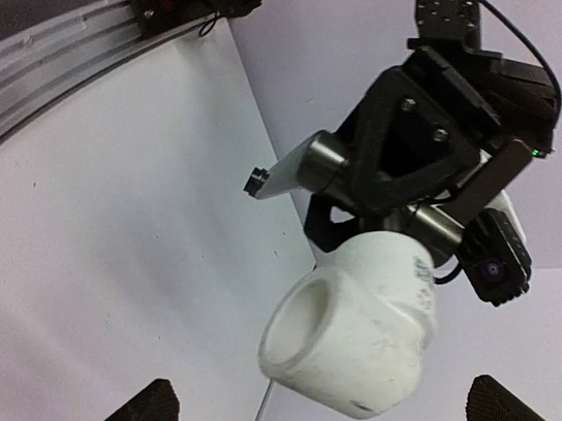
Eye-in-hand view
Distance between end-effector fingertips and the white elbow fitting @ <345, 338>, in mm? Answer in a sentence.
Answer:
The separation between the fingertips and the white elbow fitting @ <345, 338> measures 26 mm.
